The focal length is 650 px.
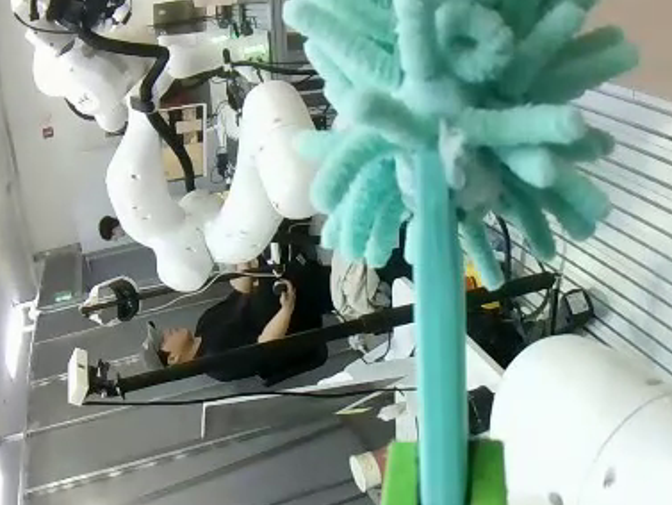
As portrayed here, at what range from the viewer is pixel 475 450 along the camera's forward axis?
0.425 ft

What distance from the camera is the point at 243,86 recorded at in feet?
8.638

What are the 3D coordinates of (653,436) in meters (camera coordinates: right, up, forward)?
(0.175, -0.100, 0.315)

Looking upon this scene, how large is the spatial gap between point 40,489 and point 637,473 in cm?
384.4

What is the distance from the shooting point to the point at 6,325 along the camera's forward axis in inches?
182.75

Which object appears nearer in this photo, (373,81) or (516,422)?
(373,81)

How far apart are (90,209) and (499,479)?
6713 mm

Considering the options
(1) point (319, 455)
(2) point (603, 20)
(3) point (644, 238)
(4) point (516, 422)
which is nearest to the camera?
(4) point (516, 422)

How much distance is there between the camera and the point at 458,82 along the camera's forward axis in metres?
0.115

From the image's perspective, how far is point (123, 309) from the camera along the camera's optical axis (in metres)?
2.536

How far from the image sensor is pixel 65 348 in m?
4.736

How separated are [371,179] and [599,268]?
2.742ft

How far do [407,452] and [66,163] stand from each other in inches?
261.55

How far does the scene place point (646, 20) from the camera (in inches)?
20.94

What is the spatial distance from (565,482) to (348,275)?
211.7 centimetres

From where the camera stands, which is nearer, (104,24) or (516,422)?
(516,422)

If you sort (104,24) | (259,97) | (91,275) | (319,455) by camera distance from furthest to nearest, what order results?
(91,275) > (319,455) > (259,97) > (104,24)

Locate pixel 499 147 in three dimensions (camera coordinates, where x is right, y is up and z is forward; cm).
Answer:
(3.0, 2.0, 11.7)

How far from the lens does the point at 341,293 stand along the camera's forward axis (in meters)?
2.542

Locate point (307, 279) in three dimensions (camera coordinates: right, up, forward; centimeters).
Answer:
(-13.5, -12.3, 301.7)

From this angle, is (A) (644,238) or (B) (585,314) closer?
(A) (644,238)

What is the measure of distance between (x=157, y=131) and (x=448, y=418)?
109.4 centimetres

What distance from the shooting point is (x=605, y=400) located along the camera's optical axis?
13.76 inches
